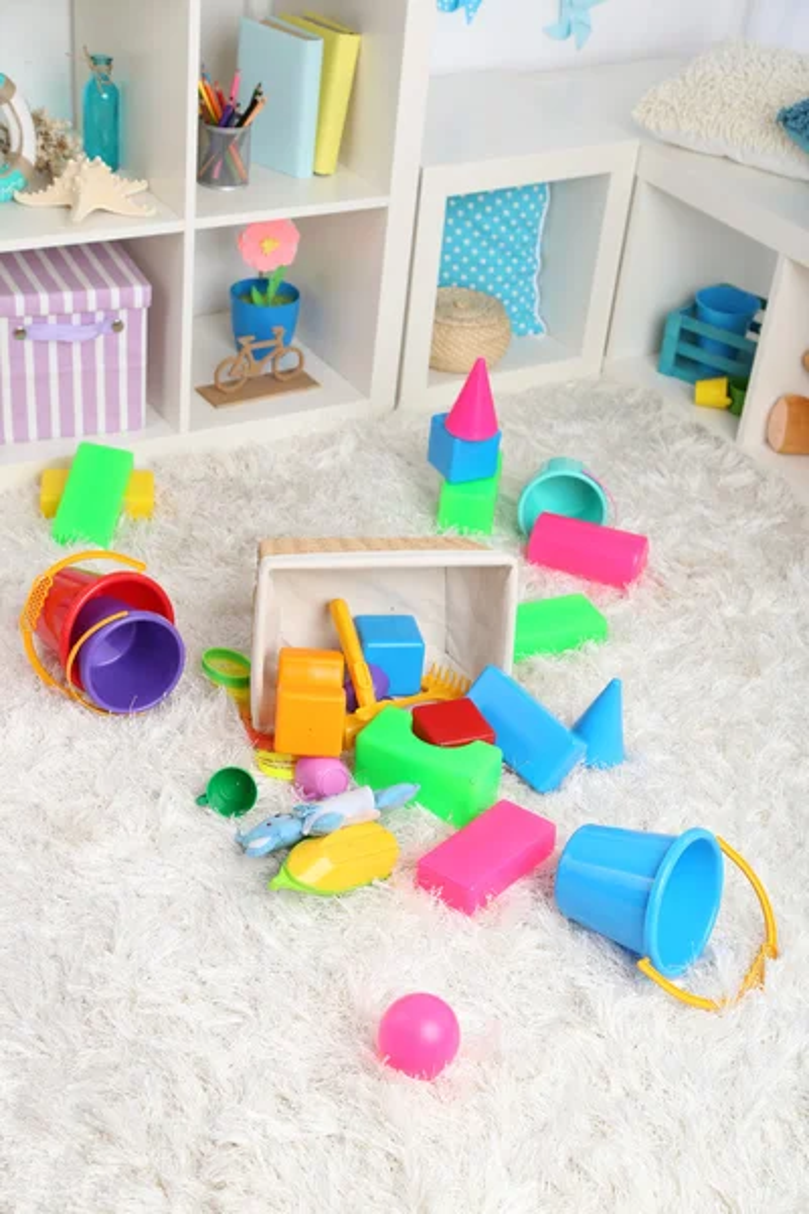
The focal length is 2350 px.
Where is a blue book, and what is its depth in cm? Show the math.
Pixel: (284, 92)
Opposite edges: (274, 17), (292, 175)
Size in pixels = √((292 − 274)² + (175 − 17)²) = 159 px
Actual size ≈ 19.9 cm
Distance from the camera = focal length × actual size ÷ size in pixels = 2350 × 19.9 ÷ 159 = 294.1 cm
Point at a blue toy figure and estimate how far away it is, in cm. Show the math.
Pixel: (322, 818)
Opposite edges: (239, 844), (417, 788)
Size in pixels = √((417 − 239)² + (844 − 788)²) = 187 px
Actual size ≈ 18.6 cm
Distance from the camera = focal length × actual size ÷ size in pixels = 2350 × 18.6 ÷ 187 = 233.7 cm
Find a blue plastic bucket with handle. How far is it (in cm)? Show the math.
Pixel: (644, 891)
Opposite edges: (559, 862), (716, 913)
Size in pixels = √((716 − 559)² + (913 − 862)²) = 165 px
Actual size ≈ 16.1 cm
Distance from the camera = focal length × actual size ÷ size in pixels = 2350 × 16.1 ÷ 165 = 229.3 cm
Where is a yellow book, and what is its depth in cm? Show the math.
Pixel: (330, 83)
Opposite edges: (330, 19), (332, 170)
Size in pixels = √((332 − 330)² + (170 − 19)²) = 151 px
Actual size ≈ 19.0 cm
Distance from the camera = focal length × actual size ÷ size in pixels = 2350 × 19.0 ÷ 151 = 295.7 cm
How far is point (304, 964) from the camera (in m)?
2.26
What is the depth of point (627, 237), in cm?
324.2
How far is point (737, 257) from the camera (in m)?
3.40
